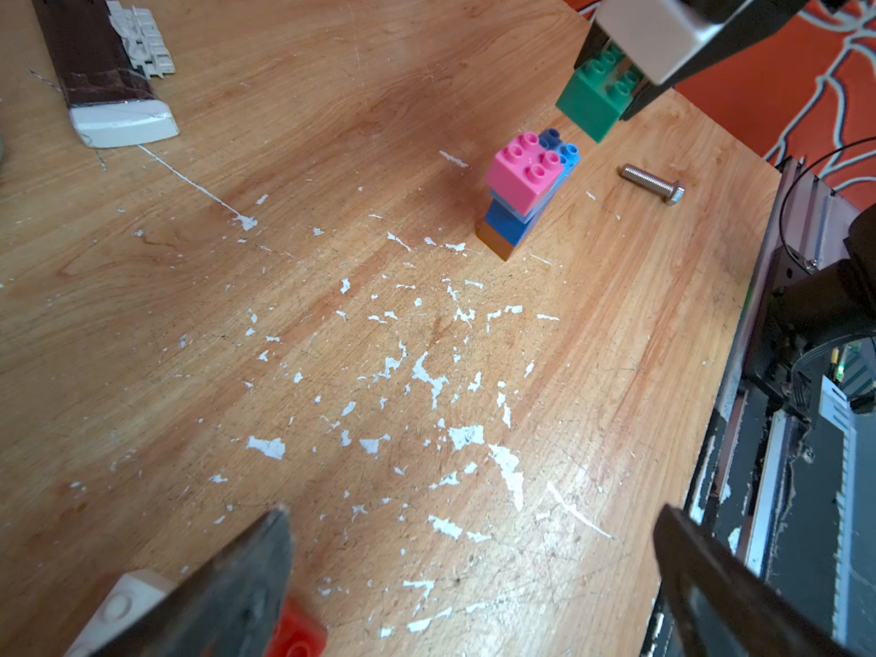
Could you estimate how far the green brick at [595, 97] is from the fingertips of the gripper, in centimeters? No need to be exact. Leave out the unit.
16
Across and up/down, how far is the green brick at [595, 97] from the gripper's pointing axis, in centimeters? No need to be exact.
right: 5, then up: 10
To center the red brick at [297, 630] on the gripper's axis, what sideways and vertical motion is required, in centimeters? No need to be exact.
left: 7, then down: 9
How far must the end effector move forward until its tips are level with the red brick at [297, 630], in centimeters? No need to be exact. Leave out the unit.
2
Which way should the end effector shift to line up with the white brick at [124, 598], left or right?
left
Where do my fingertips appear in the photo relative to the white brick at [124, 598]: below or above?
above
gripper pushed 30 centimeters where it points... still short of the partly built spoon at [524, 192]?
no
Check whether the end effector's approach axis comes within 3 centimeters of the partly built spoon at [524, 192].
no
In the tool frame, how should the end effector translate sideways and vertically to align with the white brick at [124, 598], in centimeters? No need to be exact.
left: 14, then down: 7
